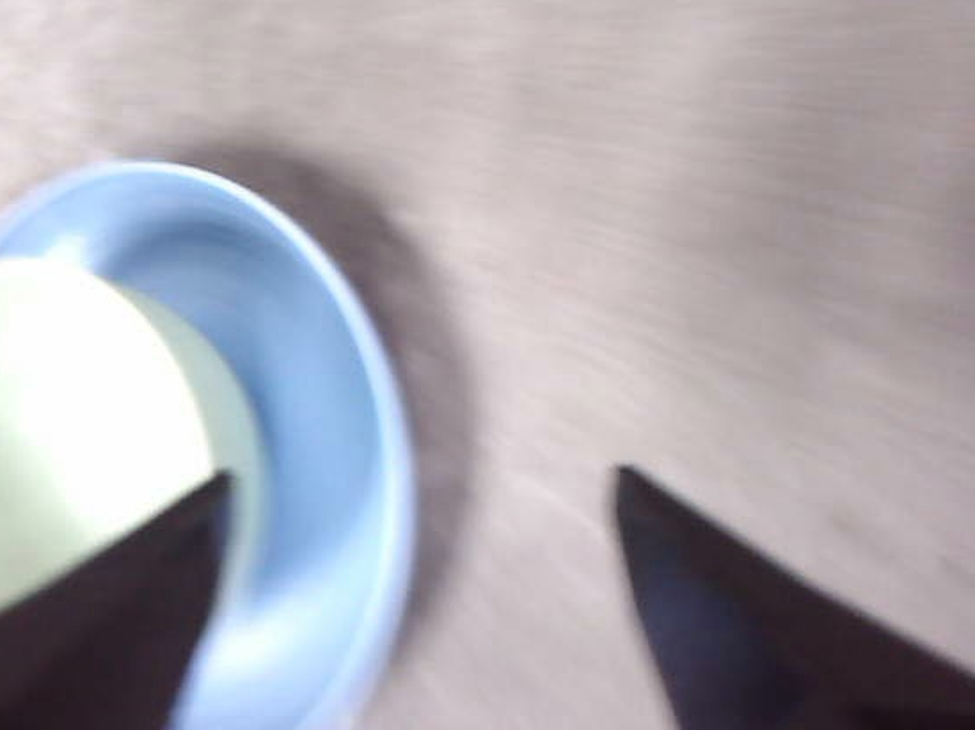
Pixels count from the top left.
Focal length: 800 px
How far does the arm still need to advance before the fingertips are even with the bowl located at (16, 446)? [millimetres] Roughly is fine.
124 millimeters
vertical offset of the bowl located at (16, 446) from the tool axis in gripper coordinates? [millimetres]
68 millimeters down
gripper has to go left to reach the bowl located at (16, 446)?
Yes
